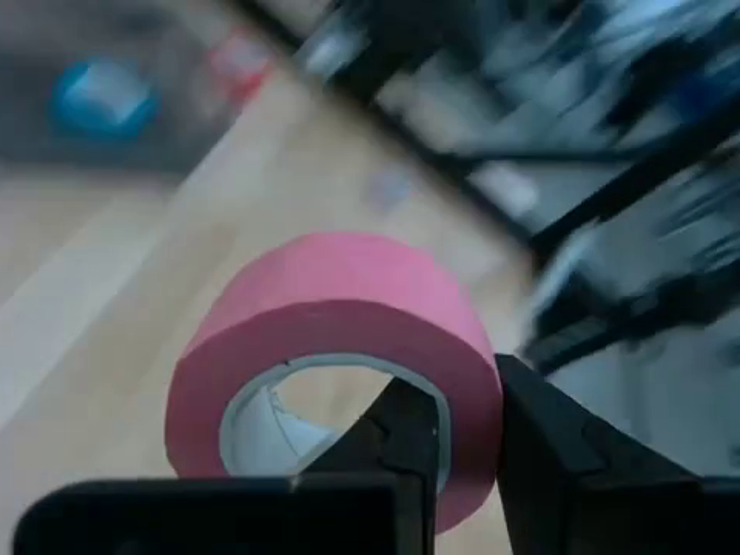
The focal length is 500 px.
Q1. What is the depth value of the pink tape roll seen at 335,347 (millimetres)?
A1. 81 millimetres

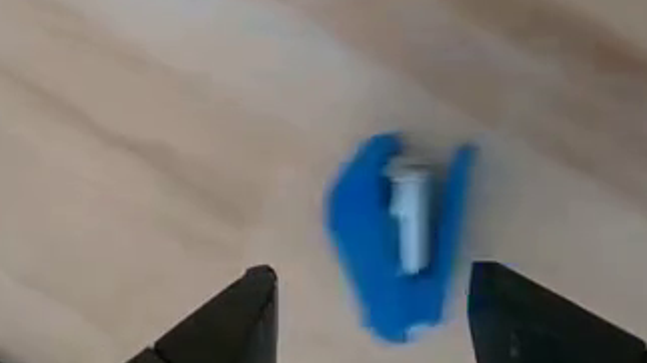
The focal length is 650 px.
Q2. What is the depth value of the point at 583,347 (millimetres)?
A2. 74 millimetres

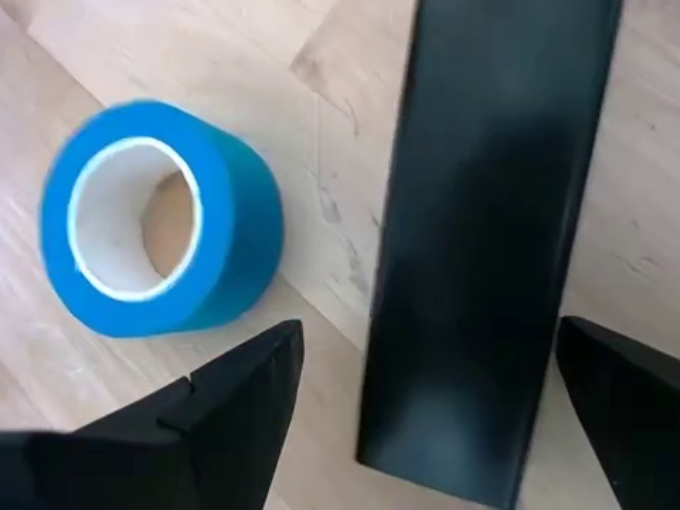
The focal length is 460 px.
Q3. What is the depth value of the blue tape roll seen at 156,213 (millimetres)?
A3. 140 millimetres

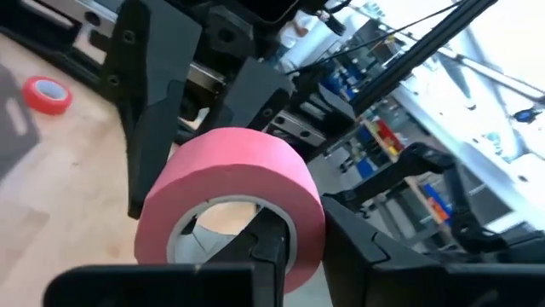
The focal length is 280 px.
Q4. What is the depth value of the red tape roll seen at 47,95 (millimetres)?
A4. 432 millimetres

